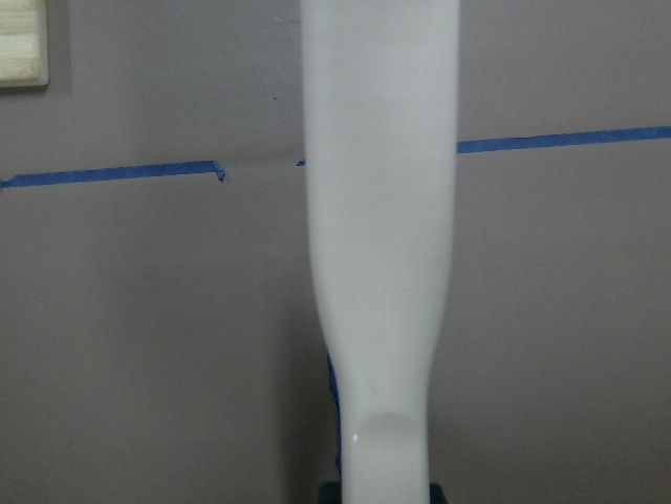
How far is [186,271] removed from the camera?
1.345ft

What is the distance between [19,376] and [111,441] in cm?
9.6

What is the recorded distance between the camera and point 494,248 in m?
0.412

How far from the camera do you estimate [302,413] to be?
16.32 inches

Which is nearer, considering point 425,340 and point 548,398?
point 425,340

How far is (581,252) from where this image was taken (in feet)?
1.354

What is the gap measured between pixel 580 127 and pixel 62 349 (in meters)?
0.477

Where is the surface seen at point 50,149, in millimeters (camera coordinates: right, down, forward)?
(-239, -84, 405)

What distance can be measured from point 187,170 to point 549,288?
323 millimetres

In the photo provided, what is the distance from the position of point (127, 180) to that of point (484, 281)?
0.314m

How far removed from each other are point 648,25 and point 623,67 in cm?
4.2

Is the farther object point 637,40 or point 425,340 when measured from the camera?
point 637,40

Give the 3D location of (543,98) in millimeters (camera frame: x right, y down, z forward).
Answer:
(174, -128, 408)

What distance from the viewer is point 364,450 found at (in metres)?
0.150

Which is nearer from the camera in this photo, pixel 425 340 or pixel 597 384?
pixel 425 340

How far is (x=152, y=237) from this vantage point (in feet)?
1.341

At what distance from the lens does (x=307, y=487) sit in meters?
0.416

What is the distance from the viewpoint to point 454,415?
41.6 centimetres

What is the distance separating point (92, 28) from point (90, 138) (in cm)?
9.1

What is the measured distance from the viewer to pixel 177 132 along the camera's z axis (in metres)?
0.406

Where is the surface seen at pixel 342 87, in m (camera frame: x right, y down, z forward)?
(0.002, -0.046, 0.136)
